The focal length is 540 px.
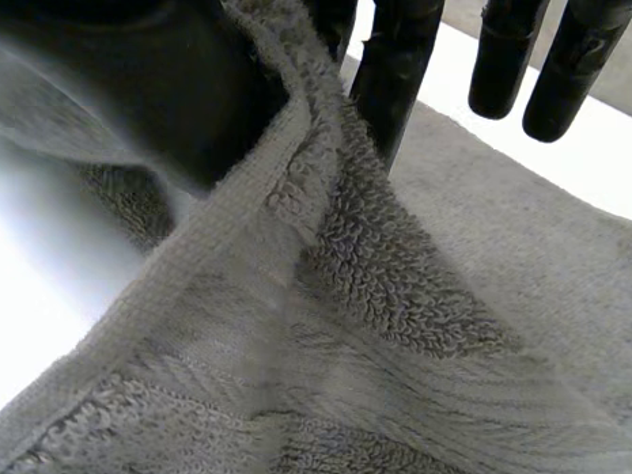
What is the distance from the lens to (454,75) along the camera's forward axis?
0.599 m

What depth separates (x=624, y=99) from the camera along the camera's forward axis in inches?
23.29

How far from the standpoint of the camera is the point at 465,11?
28.07 inches

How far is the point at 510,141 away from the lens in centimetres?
51.4

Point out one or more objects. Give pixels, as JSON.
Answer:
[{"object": "woven hem", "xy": [246, 258]}]
